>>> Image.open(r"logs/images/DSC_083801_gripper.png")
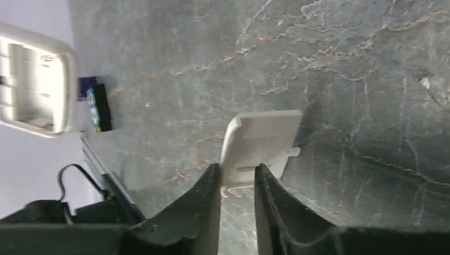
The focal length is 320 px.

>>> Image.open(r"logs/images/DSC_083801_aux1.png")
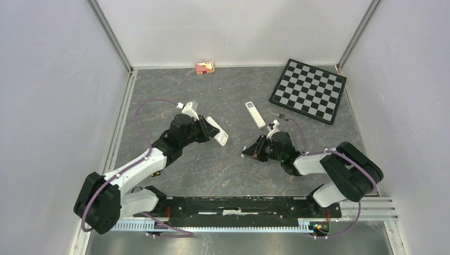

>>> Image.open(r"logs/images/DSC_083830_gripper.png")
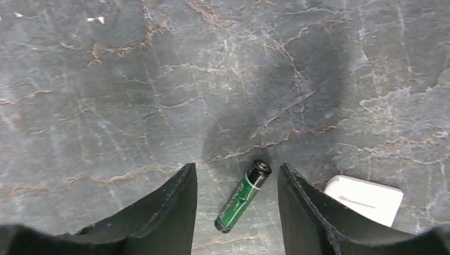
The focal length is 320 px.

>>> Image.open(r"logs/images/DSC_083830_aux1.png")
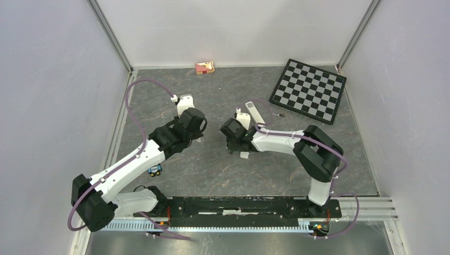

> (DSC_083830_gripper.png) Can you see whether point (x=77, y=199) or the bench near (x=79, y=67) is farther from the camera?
Point (x=77, y=199).
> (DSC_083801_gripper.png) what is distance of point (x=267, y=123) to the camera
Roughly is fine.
Approximately 133 millimetres.
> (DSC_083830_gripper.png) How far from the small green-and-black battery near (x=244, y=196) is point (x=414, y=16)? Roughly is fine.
Approximately 106 millimetres.
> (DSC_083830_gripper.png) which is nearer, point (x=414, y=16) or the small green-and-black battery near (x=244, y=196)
Point (x=414, y=16).
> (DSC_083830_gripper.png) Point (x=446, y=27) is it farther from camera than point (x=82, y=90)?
No.
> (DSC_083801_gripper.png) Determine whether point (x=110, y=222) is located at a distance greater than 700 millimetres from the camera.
No.
